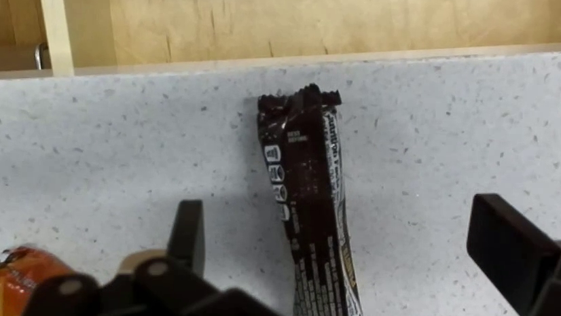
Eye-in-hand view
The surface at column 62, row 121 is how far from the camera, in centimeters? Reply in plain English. Seen from the camera, the surface at column 62, row 121 lies at a depth of 22.0 cm.
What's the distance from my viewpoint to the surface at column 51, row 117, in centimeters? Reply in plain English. Measured from the camera, the surface at column 51, row 117 is 22.0 cm away.
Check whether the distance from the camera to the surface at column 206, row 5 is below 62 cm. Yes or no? yes
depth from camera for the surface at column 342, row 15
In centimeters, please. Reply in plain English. From where the picture was taken, the surface at column 342, row 15 is about 36.3 cm away.
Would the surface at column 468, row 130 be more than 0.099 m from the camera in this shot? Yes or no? yes
